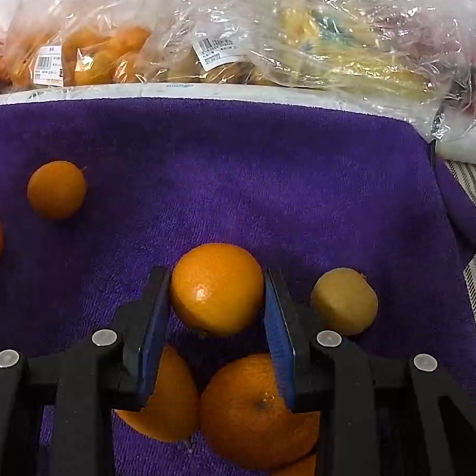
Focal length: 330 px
### How far should the jaws open to grab the orange located at 217,288 (inches)?
1.2 in.

### Which is nearest the camera out of the towel located at 211,173 and the yellow-green fruit located at 344,301?
The yellow-green fruit.

### Estimate the camera's range to the orange located at 217,288. Give it in inches.
4.0 in.

